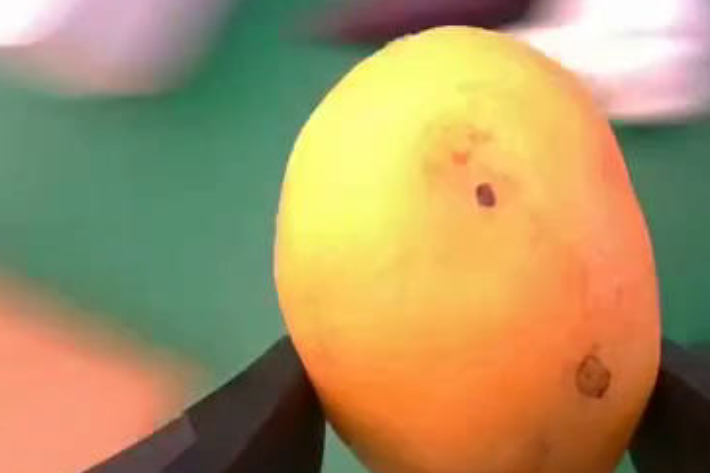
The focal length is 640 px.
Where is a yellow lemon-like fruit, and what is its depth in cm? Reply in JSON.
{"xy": [467, 273], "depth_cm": 8.0}
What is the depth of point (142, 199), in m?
0.30
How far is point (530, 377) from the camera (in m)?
0.08
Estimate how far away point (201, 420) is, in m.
0.07
